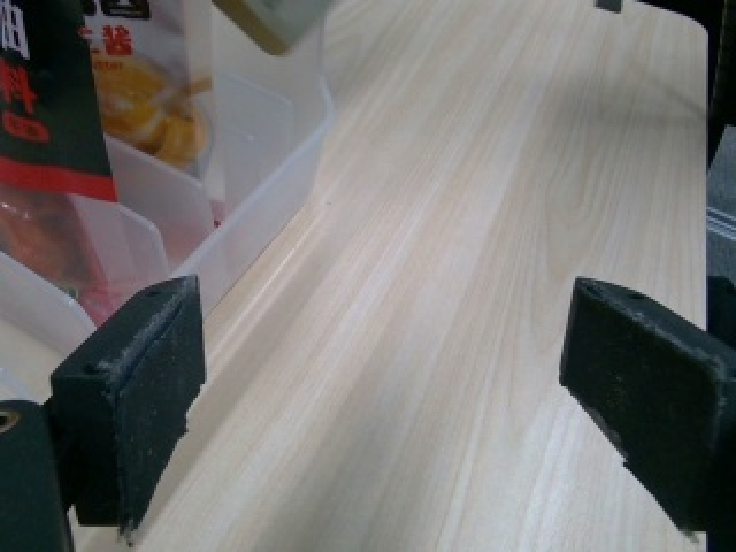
Estimate the distance from the camera to the spot at pixel (587, 192). Give it in cm. Answer: 28.0 cm
Depth check: is the spot at pixel (474, 454) in front of the spot at pixel (196, 346) from the camera's point of view? Answer: No
Determine whether the spot at pixel (231, 290) is positioned at a distance of less than 8 cm from the camera. Answer: No
Range to the spot at pixel (79, 210) (cm)? Answer: 12.3 cm
Taking 4 cm as the threshold, is the spot at pixel (187, 316) beyond it from the camera? Answer: Yes
Along the viewing direction, how far away is the spot at pixel (247, 380) (cm)? Answer: 18.4 cm
